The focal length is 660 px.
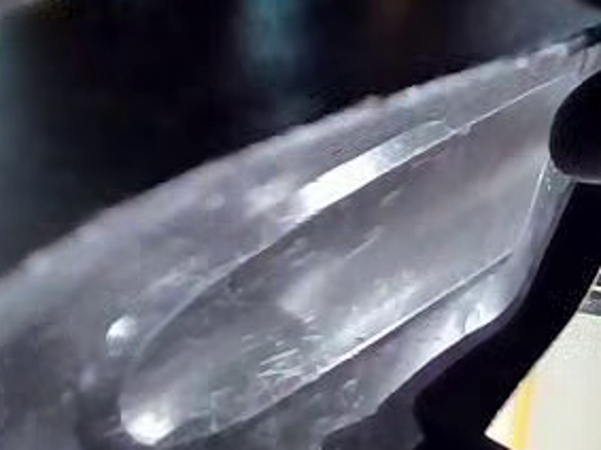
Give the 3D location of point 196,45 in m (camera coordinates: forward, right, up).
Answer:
(0.080, -0.013, 0.022)

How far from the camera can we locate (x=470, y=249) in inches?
8.58

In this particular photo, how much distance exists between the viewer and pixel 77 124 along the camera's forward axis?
7.1cm

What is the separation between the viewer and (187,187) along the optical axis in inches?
2.46

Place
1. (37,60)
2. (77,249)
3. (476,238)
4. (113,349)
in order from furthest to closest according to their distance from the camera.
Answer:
(476,238) → (113,349) → (37,60) → (77,249)

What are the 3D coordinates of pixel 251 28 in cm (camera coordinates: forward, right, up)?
(8.2, -0.6, 2.4)

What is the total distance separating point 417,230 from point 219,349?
0.072m

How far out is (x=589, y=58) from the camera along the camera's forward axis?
9.8cm

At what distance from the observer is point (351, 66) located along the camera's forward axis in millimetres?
76

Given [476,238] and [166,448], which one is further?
[476,238]

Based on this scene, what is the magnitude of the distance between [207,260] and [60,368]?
1.59 inches

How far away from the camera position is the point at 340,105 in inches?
2.72

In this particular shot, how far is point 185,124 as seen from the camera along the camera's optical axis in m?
0.069

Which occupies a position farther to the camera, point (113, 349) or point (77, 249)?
point (113, 349)

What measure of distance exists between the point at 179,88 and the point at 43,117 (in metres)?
0.015

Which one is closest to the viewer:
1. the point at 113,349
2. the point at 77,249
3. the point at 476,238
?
the point at 77,249

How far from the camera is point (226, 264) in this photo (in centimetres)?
15.7

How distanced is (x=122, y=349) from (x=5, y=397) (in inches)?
1.09

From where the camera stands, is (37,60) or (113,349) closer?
(37,60)

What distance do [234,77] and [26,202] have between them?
0.026 m

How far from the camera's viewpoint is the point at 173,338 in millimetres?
168

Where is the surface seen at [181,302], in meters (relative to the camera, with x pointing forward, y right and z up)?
(0.162, -0.029, -0.019)
